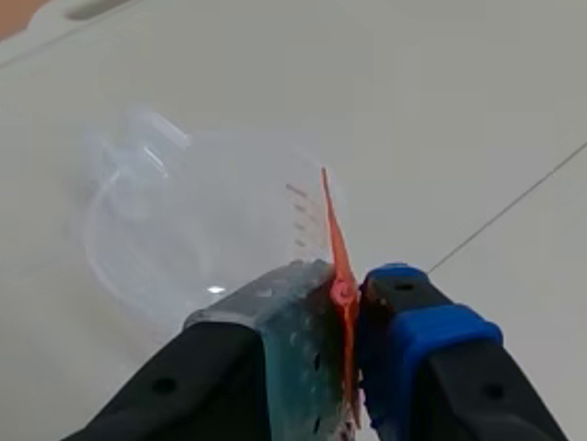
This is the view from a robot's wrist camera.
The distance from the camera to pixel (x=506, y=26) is 504 millimetres.
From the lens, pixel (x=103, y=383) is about 363 millimetres away.
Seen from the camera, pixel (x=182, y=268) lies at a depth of 355 millimetres.
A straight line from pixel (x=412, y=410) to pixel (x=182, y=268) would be 261 millimetres long.
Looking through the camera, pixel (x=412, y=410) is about 101 millimetres away.
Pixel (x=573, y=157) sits 436 millimetres from the camera.
